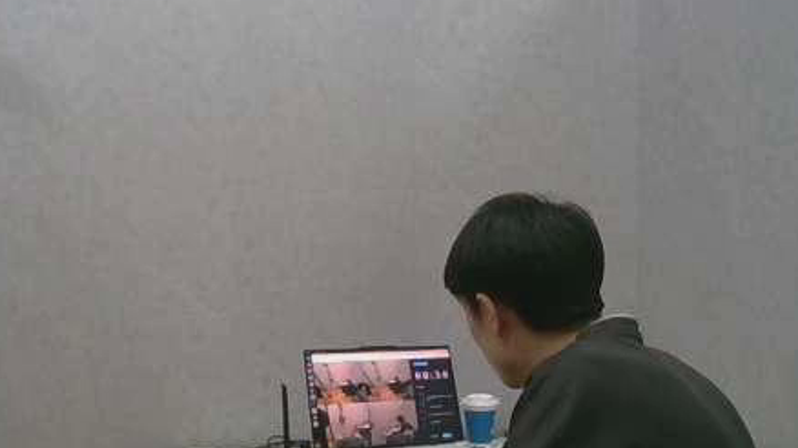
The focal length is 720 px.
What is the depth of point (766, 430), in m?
1.466
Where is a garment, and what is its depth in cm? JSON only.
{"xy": [614, 410], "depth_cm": 76.6}
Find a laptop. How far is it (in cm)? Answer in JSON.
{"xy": [383, 403], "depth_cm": 155.3}
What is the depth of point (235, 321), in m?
1.714
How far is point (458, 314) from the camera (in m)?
1.828
